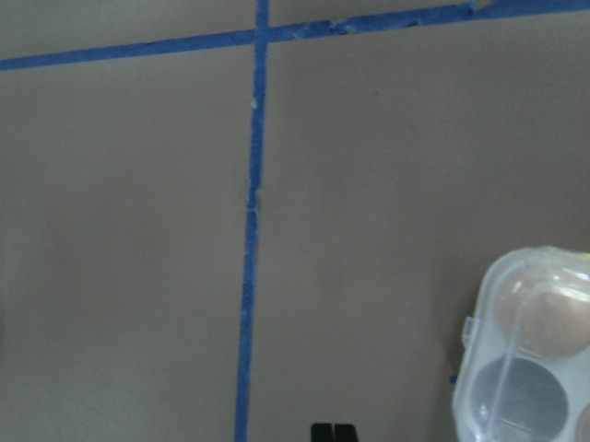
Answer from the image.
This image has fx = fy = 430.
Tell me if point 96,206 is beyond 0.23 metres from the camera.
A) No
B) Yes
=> B
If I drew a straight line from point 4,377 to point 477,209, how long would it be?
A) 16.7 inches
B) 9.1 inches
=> A
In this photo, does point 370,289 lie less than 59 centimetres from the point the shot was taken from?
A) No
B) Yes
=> B
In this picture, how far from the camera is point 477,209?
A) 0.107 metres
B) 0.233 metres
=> B
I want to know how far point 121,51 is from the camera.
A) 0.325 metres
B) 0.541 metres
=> A
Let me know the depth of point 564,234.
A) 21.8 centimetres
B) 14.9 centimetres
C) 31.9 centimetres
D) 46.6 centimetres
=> A
